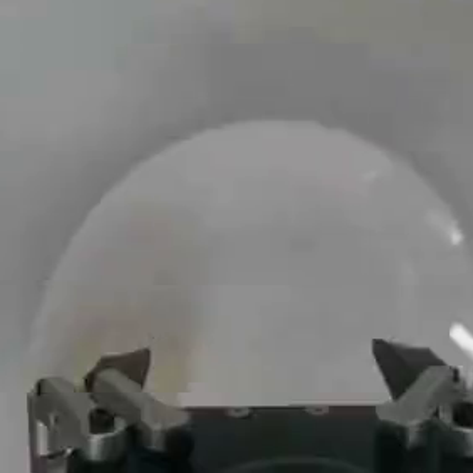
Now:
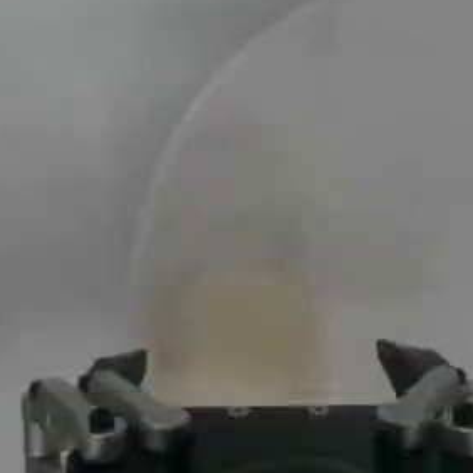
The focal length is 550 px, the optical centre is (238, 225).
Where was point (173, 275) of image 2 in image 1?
[107, 323]
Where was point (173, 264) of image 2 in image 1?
[108, 314]
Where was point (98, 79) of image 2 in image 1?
[67, 173]
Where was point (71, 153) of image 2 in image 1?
[40, 225]
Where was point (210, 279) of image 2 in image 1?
[134, 327]
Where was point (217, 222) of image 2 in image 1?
[144, 286]
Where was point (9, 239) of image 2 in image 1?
out of view
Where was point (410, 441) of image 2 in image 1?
on the gripper
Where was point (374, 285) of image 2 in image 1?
[255, 342]
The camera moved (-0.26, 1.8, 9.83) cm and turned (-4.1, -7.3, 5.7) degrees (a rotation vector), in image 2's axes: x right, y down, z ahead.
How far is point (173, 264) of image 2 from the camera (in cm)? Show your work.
Match in image 1: (108, 314)
Lens distortion: small
Corrected for the turn = (108, 314) rotated by (4.1, 7.3, -5.7) degrees = (188, 281)
Parallax in y = 281 - 264 = 17 px
Pixels from centre = 281 - 225 = 56 px
Depth = (focal length * move down - pixels from centre * move ahead) / parallax = (550 * 1.8 - 56 * 9.83) / 17 = (990 - 550.48) / 17 = 439.52 / 17 = 25.9 cm
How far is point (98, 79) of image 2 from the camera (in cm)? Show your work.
Match in image 1: (67, 173)
Lens distortion: small
Corrected for the turn = (67, 173) rotated by (4.1, 7.3, -5.7) degrees = (134, 149)
Parallax in y = 149 - 79 = 70 px
Pixels from centre = 149 - 225 = -76 px
Depth = (focal length * move down - pixels from centre * move ahead) / parallax = (550 * 1.8 - (-76) * 9.83) / 70 = (990 - (-747.08)) / 70 = 1737.08 / 70 = 24.8 cm
